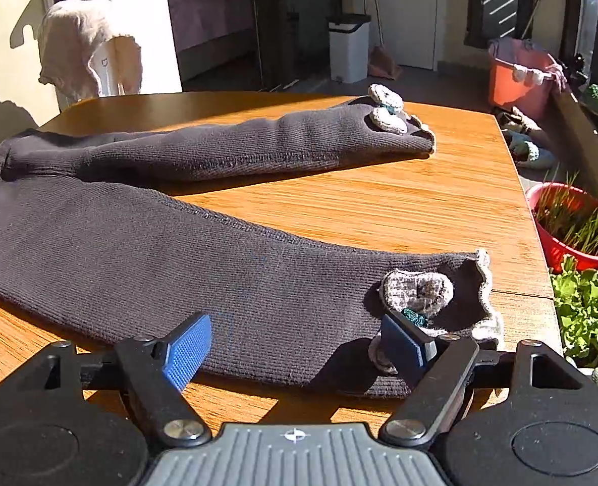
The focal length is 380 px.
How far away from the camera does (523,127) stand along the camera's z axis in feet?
4.574

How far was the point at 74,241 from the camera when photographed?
8.54 inches

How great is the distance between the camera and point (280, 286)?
0.191m

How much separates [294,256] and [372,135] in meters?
0.145

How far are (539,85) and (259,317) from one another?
195.1cm

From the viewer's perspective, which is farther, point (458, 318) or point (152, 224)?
point (152, 224)

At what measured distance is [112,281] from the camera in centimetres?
19.5

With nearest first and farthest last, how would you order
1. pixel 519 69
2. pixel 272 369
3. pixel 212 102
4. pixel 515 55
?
pixel 272 369, pixel 212 102, pixel 519 69, pixel 515 55

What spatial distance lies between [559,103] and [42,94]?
84.64 inches

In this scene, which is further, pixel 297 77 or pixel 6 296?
pixel 297 77

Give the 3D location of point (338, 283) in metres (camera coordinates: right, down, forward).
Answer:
(0.020, 0.021, 0.191)

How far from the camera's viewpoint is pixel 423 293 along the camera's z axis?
0.588 ft

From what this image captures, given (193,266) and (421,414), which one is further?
(193,266)

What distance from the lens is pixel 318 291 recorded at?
0.188m

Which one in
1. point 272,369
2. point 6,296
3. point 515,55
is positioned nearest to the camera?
point 272,369

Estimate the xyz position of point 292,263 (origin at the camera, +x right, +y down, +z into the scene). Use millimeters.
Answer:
(-3, 11, 202)

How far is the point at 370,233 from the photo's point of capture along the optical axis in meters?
0.236

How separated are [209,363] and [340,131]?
0.212 metres

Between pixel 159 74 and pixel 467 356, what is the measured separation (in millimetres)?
1119

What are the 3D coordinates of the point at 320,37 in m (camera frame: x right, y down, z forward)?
(0.142, -1.314, 2.157)

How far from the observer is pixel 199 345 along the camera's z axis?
11.4 centimetres

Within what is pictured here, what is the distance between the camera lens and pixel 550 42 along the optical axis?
1746 mm

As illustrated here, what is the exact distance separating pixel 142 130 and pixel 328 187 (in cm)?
23.9
